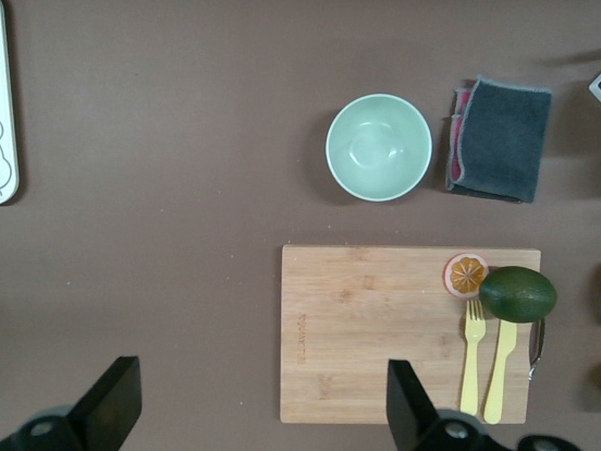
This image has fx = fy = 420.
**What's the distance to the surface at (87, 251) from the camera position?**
~0.539 m

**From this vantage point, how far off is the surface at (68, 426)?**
~0.111 m

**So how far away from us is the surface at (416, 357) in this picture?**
~0.552 m

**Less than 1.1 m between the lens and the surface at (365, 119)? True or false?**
True

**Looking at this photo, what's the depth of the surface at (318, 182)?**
~0.532 m

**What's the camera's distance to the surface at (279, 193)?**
~0.533 m

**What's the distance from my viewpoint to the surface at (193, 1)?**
~0.499 m

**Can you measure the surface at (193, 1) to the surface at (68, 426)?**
~0.511 m

